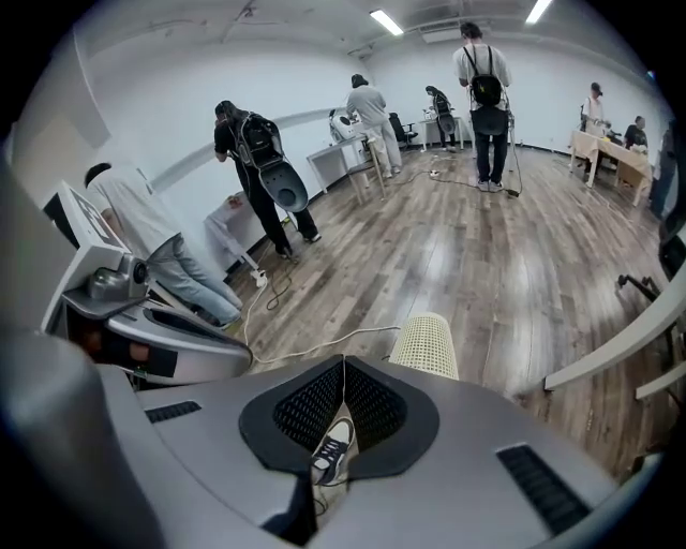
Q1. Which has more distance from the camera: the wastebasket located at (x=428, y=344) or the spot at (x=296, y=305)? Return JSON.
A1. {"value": "spot at (x=296, y=305)"}

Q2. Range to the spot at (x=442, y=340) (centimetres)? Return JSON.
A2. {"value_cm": 44.6}

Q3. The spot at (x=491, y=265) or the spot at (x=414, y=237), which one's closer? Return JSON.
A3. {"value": "spot at (x=491, y=265)"}

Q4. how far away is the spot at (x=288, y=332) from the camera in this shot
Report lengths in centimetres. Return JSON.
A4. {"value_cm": 93.5}

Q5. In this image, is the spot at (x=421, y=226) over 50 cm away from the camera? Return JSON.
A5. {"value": true}

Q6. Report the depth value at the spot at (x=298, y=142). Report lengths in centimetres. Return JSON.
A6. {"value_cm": 201.5}

